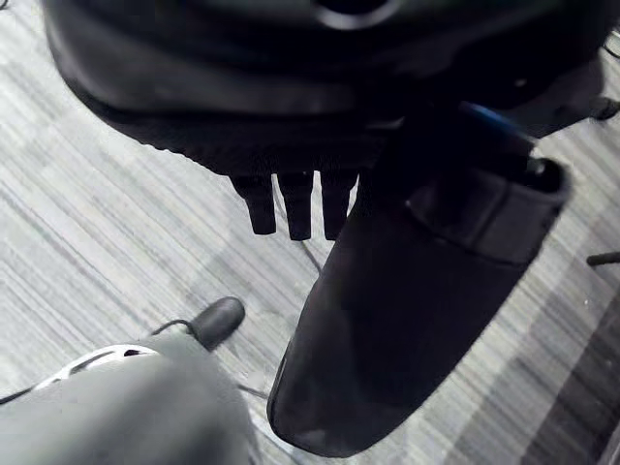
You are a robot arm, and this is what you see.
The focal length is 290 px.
How long would a straight line from the spot at pixel (85, 179) to the spot at pixel (226, 237) be (m)?
around 0.293 m

Depth of the spot at pixel (552, 156) from the viewer (m)?
around 0.858 m

What's the distance to the spot at pixel (85, 179) from the camera position (m)?
around 0.581 m

Which is farther away in this picture, the spot at pixel (559, 418) or the spot at pixel (360, 418)?
the spot at pixel (559, 418)

